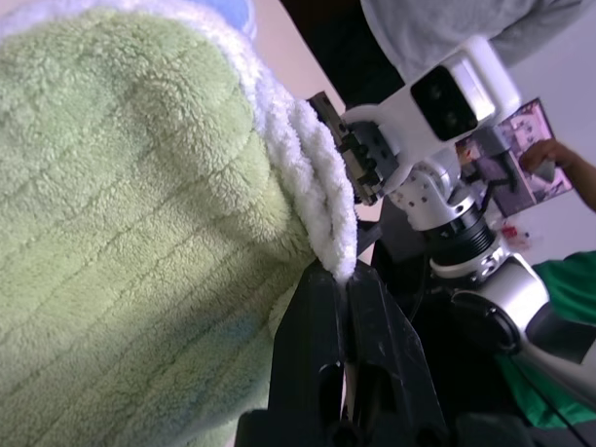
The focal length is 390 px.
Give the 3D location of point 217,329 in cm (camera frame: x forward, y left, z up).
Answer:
(18.1, 3.8, -5.1)

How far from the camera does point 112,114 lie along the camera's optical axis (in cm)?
15.8

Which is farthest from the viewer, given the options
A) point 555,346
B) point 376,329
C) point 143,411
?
point 555,346

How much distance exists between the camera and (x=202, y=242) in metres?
0.174

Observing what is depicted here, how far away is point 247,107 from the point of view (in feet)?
0.546

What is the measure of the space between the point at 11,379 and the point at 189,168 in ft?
0.390

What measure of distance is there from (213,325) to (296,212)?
0.218ft

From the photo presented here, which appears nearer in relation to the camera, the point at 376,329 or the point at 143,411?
the point at 376,329

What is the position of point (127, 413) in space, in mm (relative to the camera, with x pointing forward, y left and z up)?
(180, 81, -90)

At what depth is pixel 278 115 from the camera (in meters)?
0.171

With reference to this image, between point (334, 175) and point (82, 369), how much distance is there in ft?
0.475

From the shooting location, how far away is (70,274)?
0.170 meters

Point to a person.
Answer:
[572,281]

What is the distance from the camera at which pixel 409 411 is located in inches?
4.01

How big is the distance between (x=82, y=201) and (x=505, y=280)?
0.341 meters

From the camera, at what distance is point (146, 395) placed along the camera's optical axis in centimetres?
18.2

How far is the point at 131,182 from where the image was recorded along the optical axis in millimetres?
164

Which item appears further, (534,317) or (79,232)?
(534,317)
